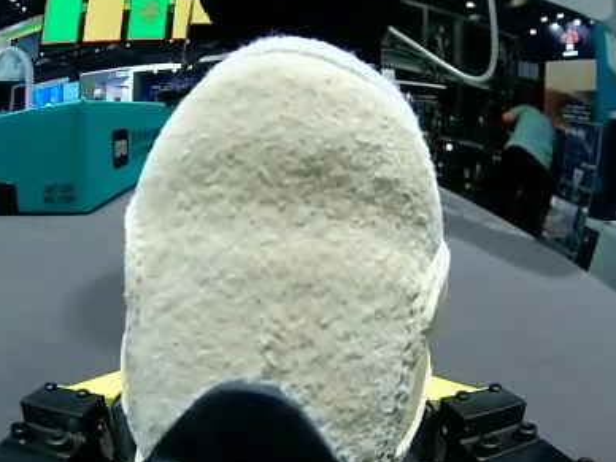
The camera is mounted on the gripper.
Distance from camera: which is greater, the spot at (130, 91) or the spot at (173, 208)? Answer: the spot at (130, 91)
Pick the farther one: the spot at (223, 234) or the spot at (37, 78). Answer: the spot at (37, 78)
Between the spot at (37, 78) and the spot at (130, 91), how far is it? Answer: 2.05 metres
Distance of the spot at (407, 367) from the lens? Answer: 0.06 metres
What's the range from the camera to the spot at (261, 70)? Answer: 0.06 metres
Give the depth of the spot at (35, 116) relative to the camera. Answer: 0.29 metres
